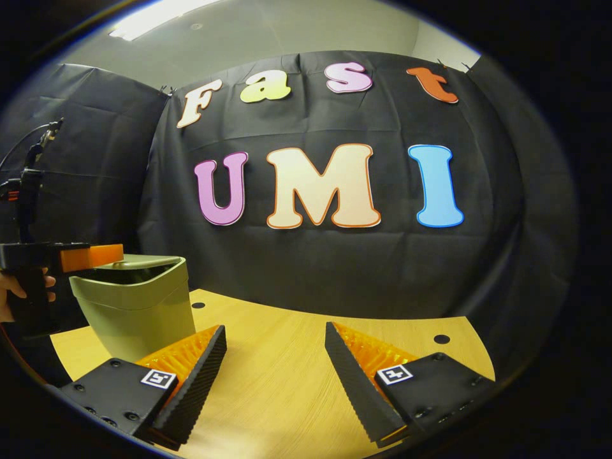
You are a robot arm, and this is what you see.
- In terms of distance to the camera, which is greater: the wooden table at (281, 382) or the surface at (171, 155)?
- The surface at (171, 155)
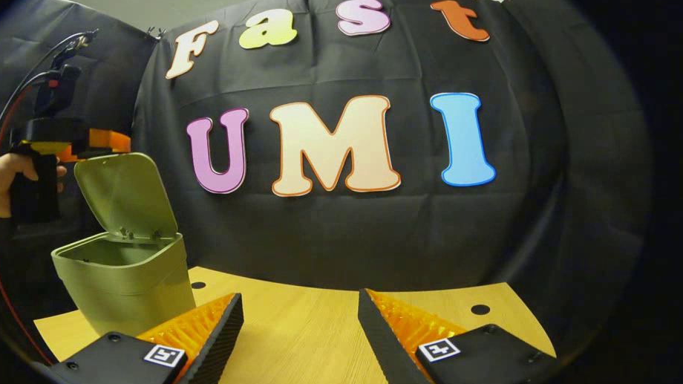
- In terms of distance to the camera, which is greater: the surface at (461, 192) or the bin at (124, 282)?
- The surface at (461, 192)
